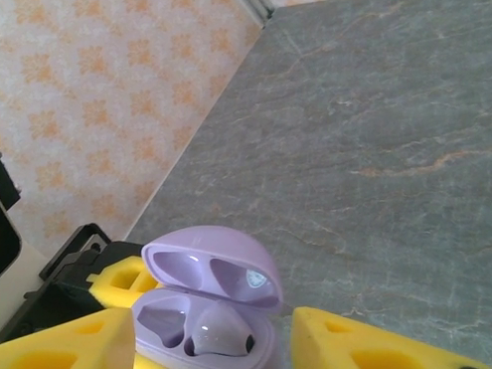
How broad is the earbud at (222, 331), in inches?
0.6 in.
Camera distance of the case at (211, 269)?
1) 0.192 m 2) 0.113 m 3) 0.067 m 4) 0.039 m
2
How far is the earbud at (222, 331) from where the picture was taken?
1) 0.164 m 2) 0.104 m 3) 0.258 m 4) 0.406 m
2
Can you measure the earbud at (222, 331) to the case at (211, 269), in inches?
0.7 in.
